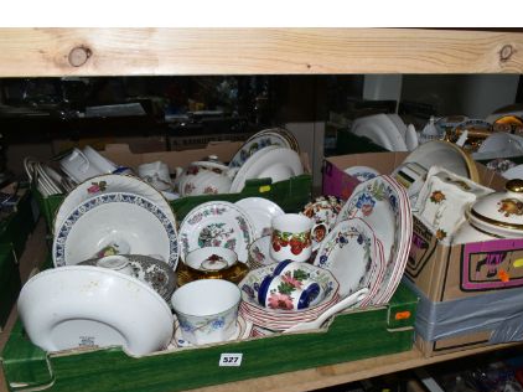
Depth estimate for the floral patterned plate at column 384, row 225, please.
Answer: Roughly 4.4 ft from the viewpoint.
distance camera the surface at column 192, row 231
Answer: It's 4.9 ft away.
I'm trying to figure out if the green plastic crate at column 184, row 206 or the surface at column 501, row 148 is closer to the camera. Which?
Answer: It's the green plastic crate at column 184, row 206.
If you measured from the camera, would the surface at column 260, row 165 or the serving platter at column 115, row 230 be closer?
Answer: The serving platter at column 115, row 230 sits closer.
Depth of the surface at column 456, row 390 from the viewer?
Answer: It's roughly 6.3 ft from the lens.
